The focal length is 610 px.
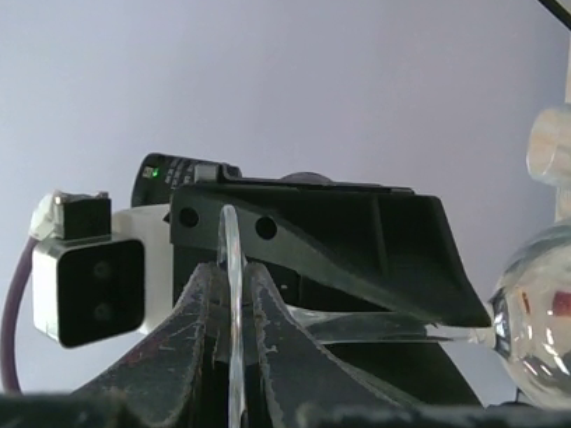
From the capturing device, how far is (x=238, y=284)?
0.404ft

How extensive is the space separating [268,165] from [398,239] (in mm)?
732

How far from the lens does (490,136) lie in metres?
0.936

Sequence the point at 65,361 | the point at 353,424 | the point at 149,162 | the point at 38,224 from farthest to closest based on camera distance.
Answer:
the point at 65,361 > the point at 149,162 > the point at 38,224 > the point at 353,424

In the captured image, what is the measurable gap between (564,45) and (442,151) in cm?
25.5

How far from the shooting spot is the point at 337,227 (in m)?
0.222

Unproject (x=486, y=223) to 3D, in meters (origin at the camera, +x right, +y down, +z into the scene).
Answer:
(0.299, 0.012, 0.925)

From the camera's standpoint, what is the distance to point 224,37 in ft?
3.138

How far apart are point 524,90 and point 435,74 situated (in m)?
0.136

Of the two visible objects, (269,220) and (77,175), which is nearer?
(269,220)

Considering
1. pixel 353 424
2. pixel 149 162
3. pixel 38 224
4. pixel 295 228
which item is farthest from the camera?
pixel 149 162

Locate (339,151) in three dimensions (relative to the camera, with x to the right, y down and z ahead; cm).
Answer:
(8.2, -9.7, 93.8)

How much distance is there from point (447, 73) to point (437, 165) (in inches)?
5.78

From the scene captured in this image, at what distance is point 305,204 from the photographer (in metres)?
0.228

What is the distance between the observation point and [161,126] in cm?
94.7

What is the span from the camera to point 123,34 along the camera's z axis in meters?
0.961

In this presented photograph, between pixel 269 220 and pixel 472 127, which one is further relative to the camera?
pixel 472 127

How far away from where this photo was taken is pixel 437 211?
22.1 cm

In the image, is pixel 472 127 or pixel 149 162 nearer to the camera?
pixel 149 162

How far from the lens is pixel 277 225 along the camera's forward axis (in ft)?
0.690

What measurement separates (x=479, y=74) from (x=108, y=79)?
1.925ft

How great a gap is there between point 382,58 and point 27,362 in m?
0.729

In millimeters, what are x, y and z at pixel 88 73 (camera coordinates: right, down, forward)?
(-320, -229, 957)
